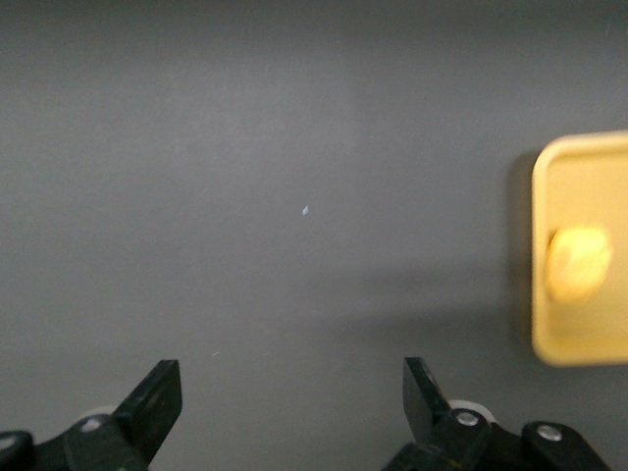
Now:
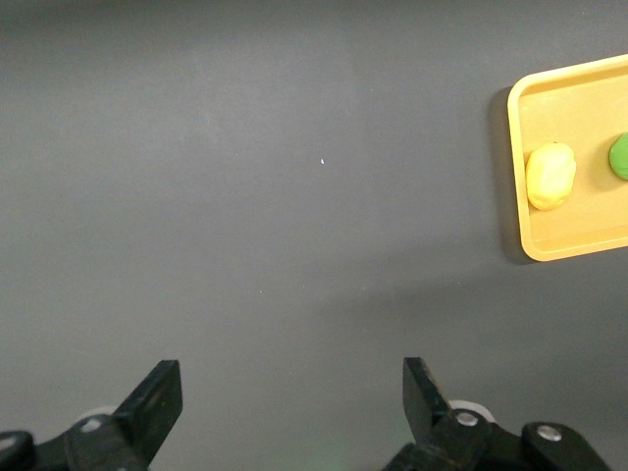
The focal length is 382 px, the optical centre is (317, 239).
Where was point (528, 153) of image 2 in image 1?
[553, 229]
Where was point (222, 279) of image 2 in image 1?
[170, 333]
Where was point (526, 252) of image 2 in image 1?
[540, 349]
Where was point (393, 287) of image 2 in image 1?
[374, 369]
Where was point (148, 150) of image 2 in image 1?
[103, 173]
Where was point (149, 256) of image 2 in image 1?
[88, 296]
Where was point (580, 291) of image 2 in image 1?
[602, 403]
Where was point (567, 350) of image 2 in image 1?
out of view
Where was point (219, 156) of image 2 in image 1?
[184, 189]
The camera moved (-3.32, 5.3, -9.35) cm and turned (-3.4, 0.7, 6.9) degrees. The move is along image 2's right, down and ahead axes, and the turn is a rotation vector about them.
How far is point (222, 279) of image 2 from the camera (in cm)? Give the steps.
In image 1: (170, 333)
Lens distortion: small
Corrected for the turn = (170, 333) rotated by (3.4, -0.7, -6.9) degrees = (178, 327)
Parallax in y = 327 - 279 = 48 px
Pixels from centre = 327 - 239 = 88 px
Depth = (focal length * move down - pixels from centre * move ahead) / parallax = (382 * 5.3 - 88 * (-9.35)) / 48 = (2024.6 - (-822.8)) / 48 = 2847.4 / 48 = 59.3 cm
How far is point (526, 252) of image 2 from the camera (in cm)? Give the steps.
In image 1: (540, 349)
Lens distortion: small
Corrected for the turn = (540, 349) rotated by (3.4, -0.7, -6.9) degrees = (541, 298)
Parallax in y = 298 - 252 = 46 px
Pixels from centre = 298 - 239 = 59 px
Depth = (focal length * move down - pixels from centre * move ahead) / parallax = (382 * 5.3 - 59 * (-9.35)) / 46 = (2024.6 - (-551.65)) / 46 = 2576.25 / 46 = 56.0 cm
